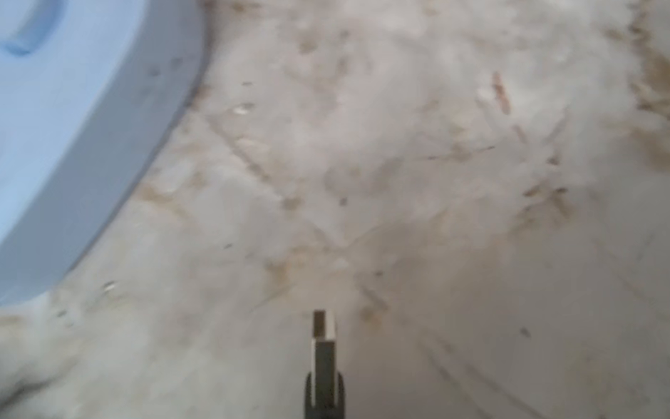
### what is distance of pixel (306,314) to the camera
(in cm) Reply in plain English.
From where the picture was taken, pixel (306,314) is about 11.1cm away.

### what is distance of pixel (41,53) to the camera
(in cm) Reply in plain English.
From where the picture was taken, pixel (41,53) is about 9.5cm away.

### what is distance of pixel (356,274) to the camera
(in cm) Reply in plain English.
From where the picture was taken, pixel (356,274) is about 11.0cm away.

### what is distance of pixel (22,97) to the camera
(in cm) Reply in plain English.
From where the picture was taken, pixel (22,97) is about 9.5cm away.

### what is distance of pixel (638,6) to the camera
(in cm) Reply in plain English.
From where the picture was taken, pixel (638,6) is about 10.4cm away.

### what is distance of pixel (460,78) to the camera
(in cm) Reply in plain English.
From where the picture was taken, pixel (460,78) is about 11.0cm away.

